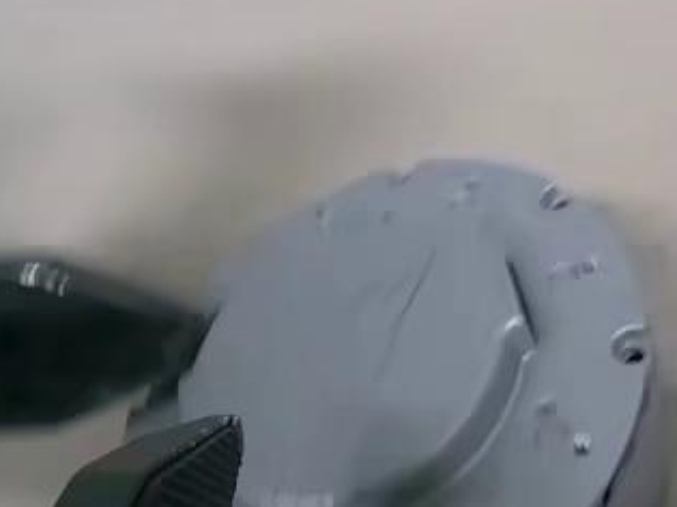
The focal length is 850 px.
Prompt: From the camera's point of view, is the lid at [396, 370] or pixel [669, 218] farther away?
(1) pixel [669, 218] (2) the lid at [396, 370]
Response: (1)

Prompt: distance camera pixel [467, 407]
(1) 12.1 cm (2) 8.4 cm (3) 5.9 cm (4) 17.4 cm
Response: (1)

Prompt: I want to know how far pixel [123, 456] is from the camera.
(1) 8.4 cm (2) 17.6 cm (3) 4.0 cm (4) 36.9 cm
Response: (1)

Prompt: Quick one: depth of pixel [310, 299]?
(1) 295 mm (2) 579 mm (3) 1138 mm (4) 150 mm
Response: (4)

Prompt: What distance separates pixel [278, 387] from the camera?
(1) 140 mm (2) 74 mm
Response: (1)

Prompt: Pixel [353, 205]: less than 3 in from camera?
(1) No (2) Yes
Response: (1)

